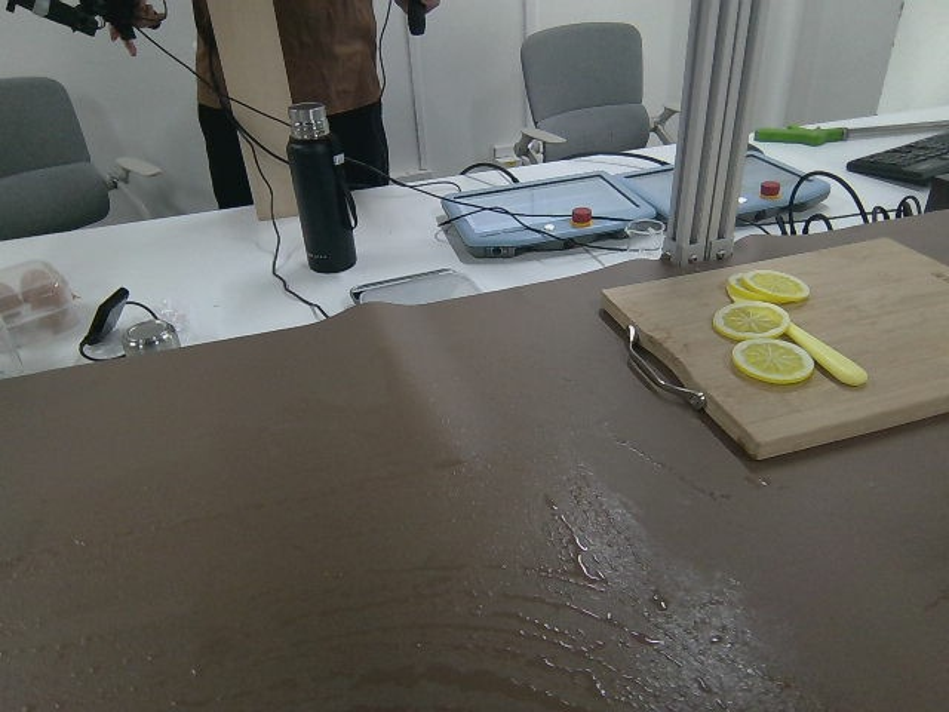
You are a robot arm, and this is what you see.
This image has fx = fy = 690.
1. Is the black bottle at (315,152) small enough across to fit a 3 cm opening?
nope
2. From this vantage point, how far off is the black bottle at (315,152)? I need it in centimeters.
90.3 cm
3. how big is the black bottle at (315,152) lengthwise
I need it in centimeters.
23.0 cm
